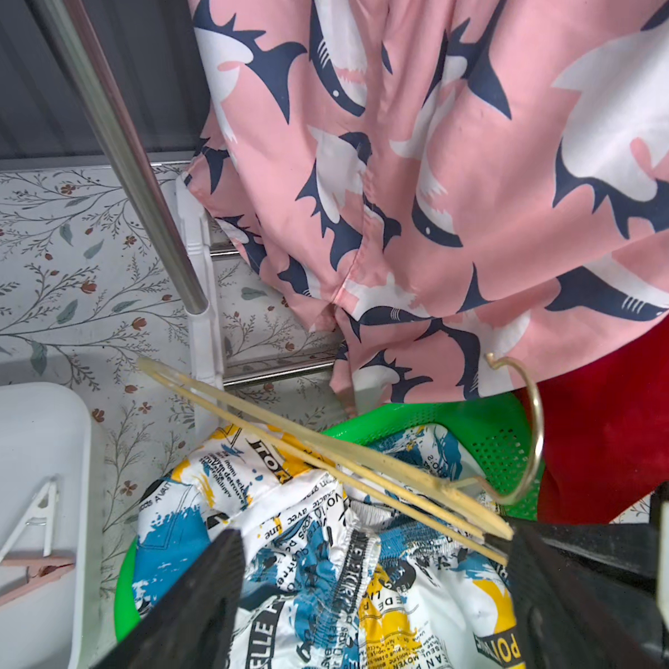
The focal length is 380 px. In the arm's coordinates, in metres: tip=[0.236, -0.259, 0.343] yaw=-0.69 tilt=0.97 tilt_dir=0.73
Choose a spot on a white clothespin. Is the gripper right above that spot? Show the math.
White clothespin: at (48, 520)
Where the gripper would land: (313, 544)
Error right in the image ≈ -0.228 m
Error up in the image ≈ 0.019 m
Image right, in the arm's axes = (cos(yaw), sin(yaw)) = (cos(-0.69), sin(-0.69)) = (0.771, -0.637)
Image up, in the arm's axes = (-sin(yaw), cos(yaw)) = (0.637, 0.771)
Move = error right × image right + error up × image up = -0.228 × (0.771, -0.637) + 0.019 × (0.637, 0.771) = (-0.164, 0.160) m
Target = tip + move = (0.236, -0.259) + (-0.164, 0.160) = (0.072, -0.099) m
Distance to move = √((-0.164)² + 0.160²) = 0.229 m
Lined up (within 0.02 m)? 0.229 ≥ 0.02, so no
